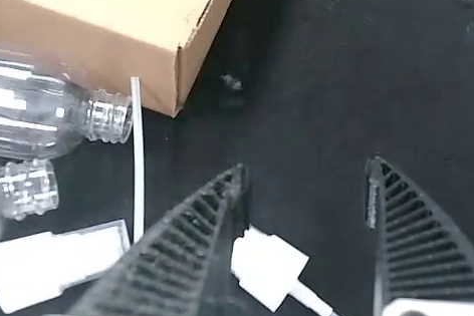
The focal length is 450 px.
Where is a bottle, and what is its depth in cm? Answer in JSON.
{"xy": [34, 111], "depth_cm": 15.6}
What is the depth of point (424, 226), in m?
0.102
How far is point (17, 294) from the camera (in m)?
0.144
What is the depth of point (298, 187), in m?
0.194
